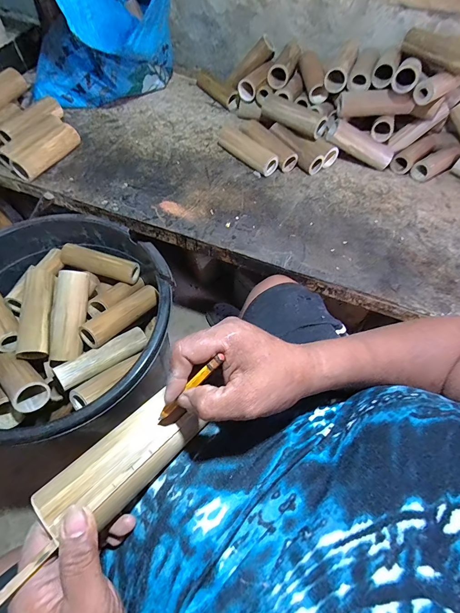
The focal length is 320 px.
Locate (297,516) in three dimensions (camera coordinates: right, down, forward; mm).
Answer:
(48, 151, 228)

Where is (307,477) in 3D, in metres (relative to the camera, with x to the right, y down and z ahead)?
(0.062, 0.136, 0.252)

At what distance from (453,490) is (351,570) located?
0.077m

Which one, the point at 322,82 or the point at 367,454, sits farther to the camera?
the point at 322,82

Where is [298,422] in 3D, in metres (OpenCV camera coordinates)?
(0.062, 0.106, 0.289)

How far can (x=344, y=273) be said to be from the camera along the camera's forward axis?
68.8cm

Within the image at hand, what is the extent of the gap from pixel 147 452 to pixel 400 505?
18.6 centimetres

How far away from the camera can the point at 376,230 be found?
2.504 ft

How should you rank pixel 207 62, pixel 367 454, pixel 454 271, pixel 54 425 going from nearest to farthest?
pixel 367 454
pixel 54 425
pixel 454 271
pixel 207 62

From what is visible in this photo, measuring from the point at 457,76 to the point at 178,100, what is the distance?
0.762 meters

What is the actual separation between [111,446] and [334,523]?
0.176 m

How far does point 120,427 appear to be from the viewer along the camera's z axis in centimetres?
27.2

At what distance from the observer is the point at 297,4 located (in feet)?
2.808

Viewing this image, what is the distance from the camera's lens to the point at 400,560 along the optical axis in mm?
176

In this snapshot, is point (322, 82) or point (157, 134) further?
point (157, 134)

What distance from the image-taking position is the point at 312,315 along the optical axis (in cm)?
56.9

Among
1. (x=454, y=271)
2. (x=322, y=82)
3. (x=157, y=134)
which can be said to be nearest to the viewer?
(x=454, y=271)

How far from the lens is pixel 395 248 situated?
73.4 cm

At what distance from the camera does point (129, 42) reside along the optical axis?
0.713 metres

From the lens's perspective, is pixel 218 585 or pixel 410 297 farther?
pixel 410 297

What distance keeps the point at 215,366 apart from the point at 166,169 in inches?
28.93

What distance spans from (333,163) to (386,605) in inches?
36.39

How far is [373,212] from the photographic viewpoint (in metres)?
0.802
